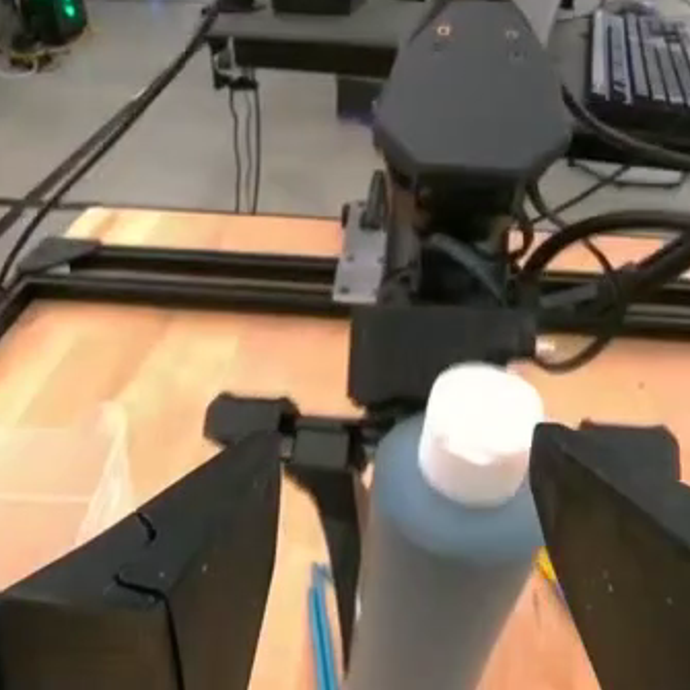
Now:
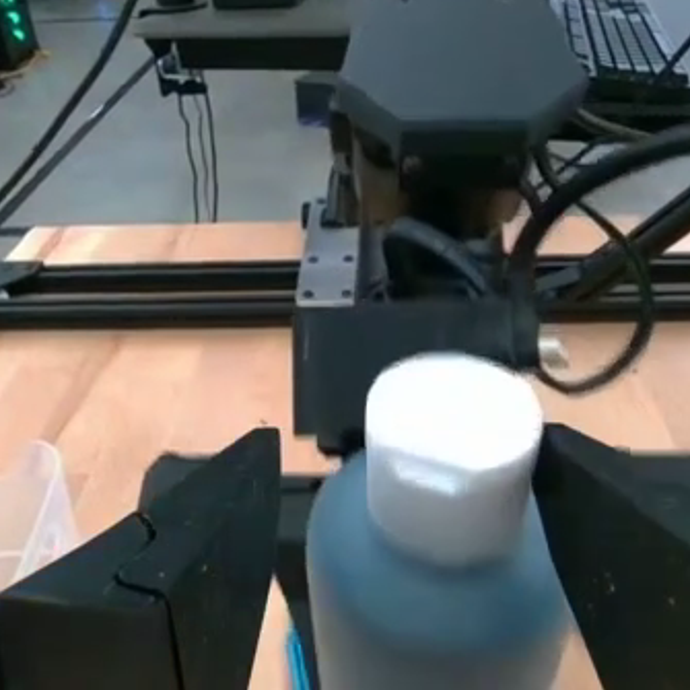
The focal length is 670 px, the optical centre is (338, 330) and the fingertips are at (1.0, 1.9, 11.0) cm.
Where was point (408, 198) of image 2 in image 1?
[428, 216]
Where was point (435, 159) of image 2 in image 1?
[446, 190]
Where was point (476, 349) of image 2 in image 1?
[490, 348]
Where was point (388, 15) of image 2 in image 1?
[421, 63]
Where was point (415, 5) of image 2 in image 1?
[444, 56]
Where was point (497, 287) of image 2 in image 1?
[509, 300]
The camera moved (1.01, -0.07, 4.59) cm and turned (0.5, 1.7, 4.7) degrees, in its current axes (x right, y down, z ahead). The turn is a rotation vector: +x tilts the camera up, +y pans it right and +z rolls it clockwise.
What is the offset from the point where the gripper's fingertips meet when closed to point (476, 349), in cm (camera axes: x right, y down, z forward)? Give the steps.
Match in image 1: (490, 348)
Lens distortion: small
Without the rotation = (490, 348) rotated by (-0.5, -1.7, -4.7) degrees = (470, 342)
Disparity in y = 342 - 349 = -7 px, too small to triangulate
Estimated depth ≈ 15.5 cm
Right of the camera = (x - centre x) · depth / focal length = (476 - 338) · 15.5 / 670 = 3.2 cm
Down from the camera = (y - centre y) · depth / focal length = (349 - 330) · 15.5 / 670 = 0.4 cm
From the fingertips = (right, down, depth) - fingertips = (3.2, 0.4, 15.5) - (1.0, 1.9, 11.0) = (2.2, -1.5, 4.5) cm
Between the fingers? no
